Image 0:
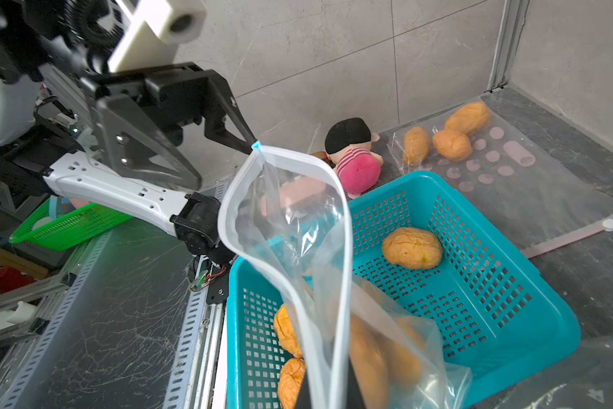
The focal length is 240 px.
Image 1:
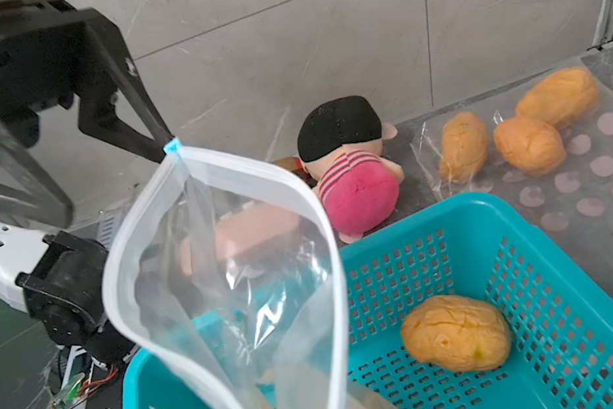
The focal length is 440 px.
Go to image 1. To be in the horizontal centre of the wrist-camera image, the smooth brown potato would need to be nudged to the left.
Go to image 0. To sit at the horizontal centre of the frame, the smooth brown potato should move left.
